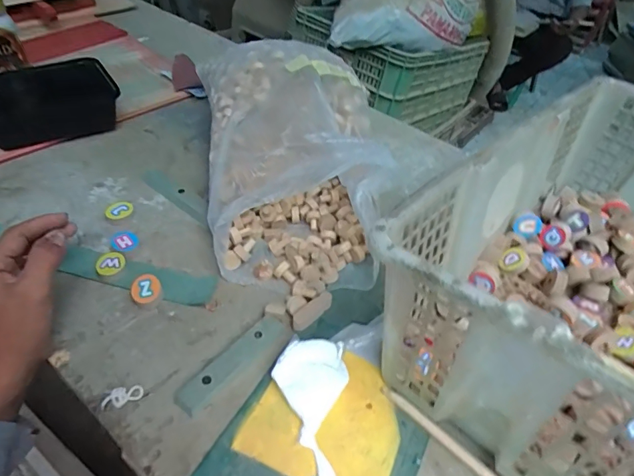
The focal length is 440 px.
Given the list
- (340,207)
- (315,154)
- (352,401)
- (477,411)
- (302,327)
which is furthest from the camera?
(340,207)

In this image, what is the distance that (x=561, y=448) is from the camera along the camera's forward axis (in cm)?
27.9

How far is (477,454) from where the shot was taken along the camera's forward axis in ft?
1.168

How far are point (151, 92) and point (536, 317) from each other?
756 millimetres

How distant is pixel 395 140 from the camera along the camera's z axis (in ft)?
2.285

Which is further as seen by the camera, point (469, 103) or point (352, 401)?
point (469, 103)

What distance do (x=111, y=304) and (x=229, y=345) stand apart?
0.441 feet

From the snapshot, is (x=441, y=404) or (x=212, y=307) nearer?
(x=441, y=404)

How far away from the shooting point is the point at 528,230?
51.0cm

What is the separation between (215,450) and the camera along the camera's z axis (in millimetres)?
341

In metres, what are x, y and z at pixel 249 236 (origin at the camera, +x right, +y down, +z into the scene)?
(-0.074, -0.001, 0.480)

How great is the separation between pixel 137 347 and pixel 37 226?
140 mm

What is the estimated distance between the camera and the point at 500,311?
243 millimetres

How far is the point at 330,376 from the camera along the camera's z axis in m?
0.381

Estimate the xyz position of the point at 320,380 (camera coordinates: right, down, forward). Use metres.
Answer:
(0.003, 0.122, 0.377)

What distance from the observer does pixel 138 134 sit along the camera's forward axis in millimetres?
680

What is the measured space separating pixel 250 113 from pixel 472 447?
0.404 meters

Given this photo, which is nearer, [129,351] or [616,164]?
[129,351]

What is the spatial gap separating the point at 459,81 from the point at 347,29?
541 mm

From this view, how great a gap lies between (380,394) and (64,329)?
300 millimetres

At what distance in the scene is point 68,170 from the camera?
594mm

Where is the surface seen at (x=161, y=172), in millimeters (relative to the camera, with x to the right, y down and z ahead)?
(-206, -86, 580)

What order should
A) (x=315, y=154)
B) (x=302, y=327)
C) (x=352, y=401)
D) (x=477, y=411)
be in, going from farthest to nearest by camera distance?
(x=315, y=154), (x=302, y=327), (x=352, y=401), (x=477, y=411)
